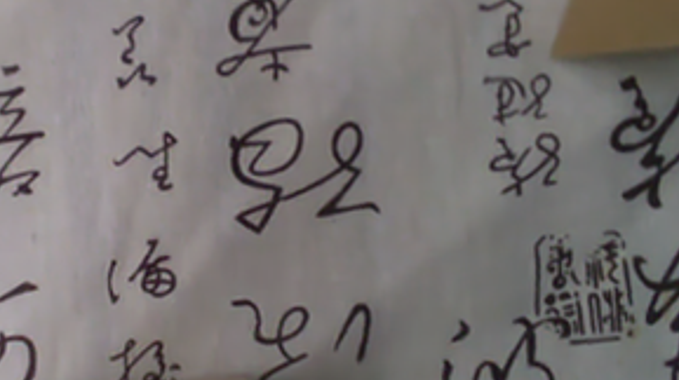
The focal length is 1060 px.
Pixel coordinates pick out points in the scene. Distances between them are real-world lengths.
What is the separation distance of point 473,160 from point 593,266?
46 mm

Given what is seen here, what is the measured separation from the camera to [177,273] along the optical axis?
0.295 metres

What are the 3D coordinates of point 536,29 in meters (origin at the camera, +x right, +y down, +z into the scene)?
(0.056, -0.046, 0.322)

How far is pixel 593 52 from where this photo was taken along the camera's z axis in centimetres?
31.0

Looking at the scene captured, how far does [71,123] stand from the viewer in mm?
294

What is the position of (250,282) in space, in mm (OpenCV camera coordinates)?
(-25, 26, 299)

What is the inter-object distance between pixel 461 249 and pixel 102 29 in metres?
0.121

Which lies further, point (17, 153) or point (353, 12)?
point (353, 12)

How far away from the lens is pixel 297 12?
1.015 ft

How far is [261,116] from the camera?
0.305m

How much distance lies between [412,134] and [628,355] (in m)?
0.088

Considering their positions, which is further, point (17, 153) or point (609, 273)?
point (609, 273)

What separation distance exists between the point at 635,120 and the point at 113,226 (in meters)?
0.153

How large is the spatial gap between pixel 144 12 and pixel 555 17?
0.119 meters

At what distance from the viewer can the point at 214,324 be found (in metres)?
0.296

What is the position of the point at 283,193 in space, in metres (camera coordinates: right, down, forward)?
(-0.016, 0.001, 0.303)

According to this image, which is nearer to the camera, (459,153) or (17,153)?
(17,153)

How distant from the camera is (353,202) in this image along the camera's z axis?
1.006 feet

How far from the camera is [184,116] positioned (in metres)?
0.300

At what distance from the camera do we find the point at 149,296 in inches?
11.55

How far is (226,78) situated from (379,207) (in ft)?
0.188
